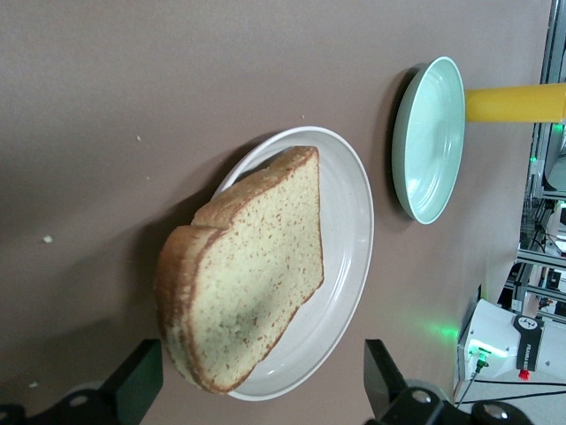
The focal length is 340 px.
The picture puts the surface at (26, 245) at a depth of 14.7 cm.
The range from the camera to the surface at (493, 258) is 101.2 cm.
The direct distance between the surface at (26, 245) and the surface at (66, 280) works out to 2.4 cm.
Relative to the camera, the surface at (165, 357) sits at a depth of 20.8 cm.
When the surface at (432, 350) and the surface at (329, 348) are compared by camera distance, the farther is the surface at (432, 350).
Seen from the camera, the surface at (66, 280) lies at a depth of 16.1 cm.
